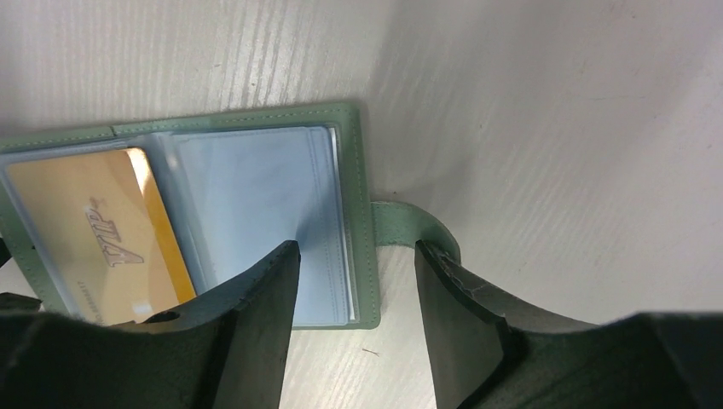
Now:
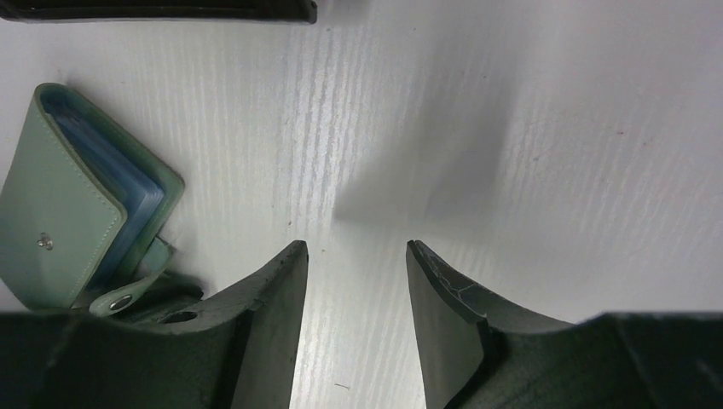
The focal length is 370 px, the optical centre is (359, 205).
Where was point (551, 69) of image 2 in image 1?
[704, 19]
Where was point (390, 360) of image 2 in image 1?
hidden
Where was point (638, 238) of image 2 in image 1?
[722, 209]
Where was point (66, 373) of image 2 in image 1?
on the gripper
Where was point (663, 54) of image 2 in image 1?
out of view
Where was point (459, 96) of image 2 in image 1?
[601, 33]
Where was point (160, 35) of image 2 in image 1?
out of view
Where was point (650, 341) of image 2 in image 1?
on the gripper
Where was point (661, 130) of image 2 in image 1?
out of view
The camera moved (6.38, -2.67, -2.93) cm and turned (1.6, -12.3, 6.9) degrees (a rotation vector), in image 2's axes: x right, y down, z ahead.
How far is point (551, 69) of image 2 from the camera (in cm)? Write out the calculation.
In image 1: (704, 19)
Lens distortion: small
Corrected for the turn = (704, 19) rotated by (-1.6, 12.3, -6.9) degrees = (849, -71)
Disparity in x = 849 - 551 = 298 px
Pixels from centre = 849 - 359 = 490 px
Depth = (focal length * move right - pixels from centre * move ahead) / disparity = (370 * 6.38 - 490 * (-2.93)) / 298 = (2360.6 - (-1435.7)) / 298 = 3796.3 / 298 = 12.7 cm
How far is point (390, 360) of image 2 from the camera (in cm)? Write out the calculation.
In image 1: hidden, so can't triangulate
Depth ~ 19.2 cm
